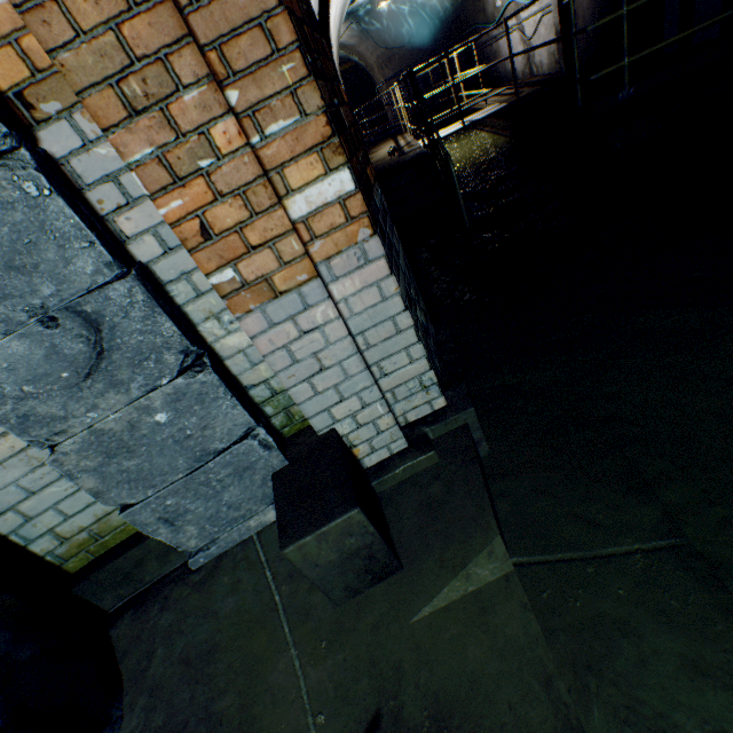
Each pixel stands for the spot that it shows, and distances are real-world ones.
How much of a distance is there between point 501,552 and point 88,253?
1814 mm

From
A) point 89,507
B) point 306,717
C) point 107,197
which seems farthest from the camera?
point 89,507

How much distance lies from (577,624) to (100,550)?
2.11 meters

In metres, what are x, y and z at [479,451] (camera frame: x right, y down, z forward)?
(0.65, 0.49, 2.12)

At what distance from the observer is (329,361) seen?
158 centimetres

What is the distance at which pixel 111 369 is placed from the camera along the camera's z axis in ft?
4.15

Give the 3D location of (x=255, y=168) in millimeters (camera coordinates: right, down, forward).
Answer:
(-358, -640, 1188)

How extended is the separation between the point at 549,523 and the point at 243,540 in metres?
1.47

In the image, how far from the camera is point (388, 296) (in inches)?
65.6

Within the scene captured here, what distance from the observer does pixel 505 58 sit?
6539 millimetres

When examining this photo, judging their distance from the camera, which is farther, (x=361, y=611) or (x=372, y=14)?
(x=372, y=14)

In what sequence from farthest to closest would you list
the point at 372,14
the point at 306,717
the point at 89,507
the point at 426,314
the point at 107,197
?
the point at 372,14, the point at 426,314, the point at 89,507, the point at 306,717, the point at 107,197

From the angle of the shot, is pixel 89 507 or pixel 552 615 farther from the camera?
pixel 89 507

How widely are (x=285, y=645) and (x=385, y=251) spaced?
1.74 meters

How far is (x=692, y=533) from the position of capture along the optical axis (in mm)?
1635

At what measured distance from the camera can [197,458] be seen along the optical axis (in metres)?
1.51

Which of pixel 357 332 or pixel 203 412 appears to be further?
pixel 357 332

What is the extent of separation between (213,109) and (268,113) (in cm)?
22

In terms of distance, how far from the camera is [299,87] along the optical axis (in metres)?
1.24

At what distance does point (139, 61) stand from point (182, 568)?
2010 millimetres

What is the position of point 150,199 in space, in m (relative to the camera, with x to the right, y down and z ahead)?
(-0.68, -0.53, 1.16)

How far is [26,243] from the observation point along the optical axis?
1.05m

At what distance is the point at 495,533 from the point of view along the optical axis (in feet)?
5.03
